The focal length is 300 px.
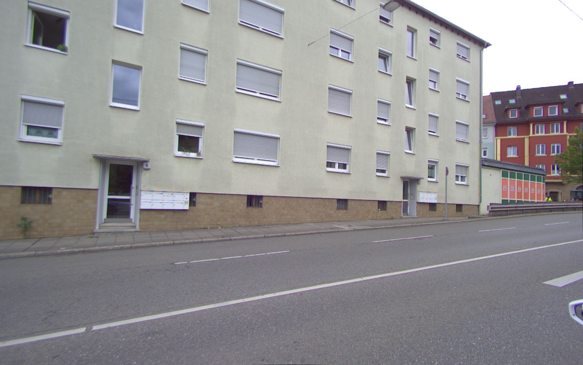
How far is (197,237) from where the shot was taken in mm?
9816

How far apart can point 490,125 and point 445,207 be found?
145 feet

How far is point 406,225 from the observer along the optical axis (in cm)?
1400

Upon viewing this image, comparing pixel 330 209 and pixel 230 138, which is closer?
pixel 230 138

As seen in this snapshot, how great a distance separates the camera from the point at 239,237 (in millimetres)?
10378

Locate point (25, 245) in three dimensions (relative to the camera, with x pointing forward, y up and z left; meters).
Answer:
(8.38, -1.63, 7.50)

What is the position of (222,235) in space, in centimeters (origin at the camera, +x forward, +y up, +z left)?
(1030, -168, 247)

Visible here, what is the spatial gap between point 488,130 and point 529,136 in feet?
20.0

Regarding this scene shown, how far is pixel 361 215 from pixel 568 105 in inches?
2260

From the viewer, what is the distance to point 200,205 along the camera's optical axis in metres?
12.1

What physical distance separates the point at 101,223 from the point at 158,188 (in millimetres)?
2157

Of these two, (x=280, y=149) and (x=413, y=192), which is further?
(x=413, y=192)

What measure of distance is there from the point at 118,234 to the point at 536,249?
40.6 ft

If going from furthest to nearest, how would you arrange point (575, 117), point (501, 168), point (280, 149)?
point (575, 117) → point (501, 168) → point (280, 149)

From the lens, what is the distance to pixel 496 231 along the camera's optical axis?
450 inches

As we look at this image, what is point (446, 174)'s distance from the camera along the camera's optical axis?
20315 mm

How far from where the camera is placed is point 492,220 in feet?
54.2

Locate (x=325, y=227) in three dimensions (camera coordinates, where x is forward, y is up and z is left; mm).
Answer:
(12480, -1717, -1302)

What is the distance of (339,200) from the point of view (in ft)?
52.1

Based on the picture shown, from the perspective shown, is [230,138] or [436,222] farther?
[436,222]

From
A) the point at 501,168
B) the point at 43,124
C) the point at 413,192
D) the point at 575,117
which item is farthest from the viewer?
the point at 575,117

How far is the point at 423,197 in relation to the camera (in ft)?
61.9

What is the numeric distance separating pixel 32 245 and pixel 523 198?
2775 centimetres
